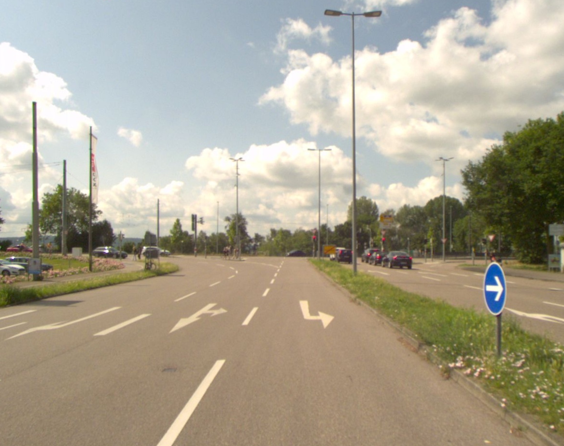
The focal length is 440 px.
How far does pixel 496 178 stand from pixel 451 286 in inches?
652

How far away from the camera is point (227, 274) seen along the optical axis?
31.9 meters

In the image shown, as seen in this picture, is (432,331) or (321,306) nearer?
(432,331)

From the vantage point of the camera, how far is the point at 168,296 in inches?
669

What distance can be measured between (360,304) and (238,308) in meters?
3.68

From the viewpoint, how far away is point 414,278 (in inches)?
912

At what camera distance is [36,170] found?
24.9 metres

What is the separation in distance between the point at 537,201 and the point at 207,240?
140ft

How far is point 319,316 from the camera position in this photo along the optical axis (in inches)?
427

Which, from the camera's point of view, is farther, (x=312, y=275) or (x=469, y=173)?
(x=469, y=173)

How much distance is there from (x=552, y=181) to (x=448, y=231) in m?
31.0

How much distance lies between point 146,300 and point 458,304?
10.7m

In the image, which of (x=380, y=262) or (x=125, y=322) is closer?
(x=125, y=322)

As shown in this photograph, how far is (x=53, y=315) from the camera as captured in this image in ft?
43.0

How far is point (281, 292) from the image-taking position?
1724cm

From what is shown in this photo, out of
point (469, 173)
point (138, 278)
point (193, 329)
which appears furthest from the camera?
point (469, 173)

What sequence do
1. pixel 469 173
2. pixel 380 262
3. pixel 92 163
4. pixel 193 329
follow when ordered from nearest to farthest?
1. pixel 193 329
2. pixel 92 163
3. pixel 469 173
4. pixel 380 262

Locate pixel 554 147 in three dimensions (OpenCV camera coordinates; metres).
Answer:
(17.95, -4.90, 28.86)

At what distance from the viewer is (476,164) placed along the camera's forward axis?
120 ft

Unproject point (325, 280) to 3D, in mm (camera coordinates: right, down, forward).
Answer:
(2242, 3056, 22589)

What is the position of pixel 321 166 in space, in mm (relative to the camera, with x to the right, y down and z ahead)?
(4273, -5934, 48048)

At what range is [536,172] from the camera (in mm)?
33790

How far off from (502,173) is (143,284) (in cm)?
2600
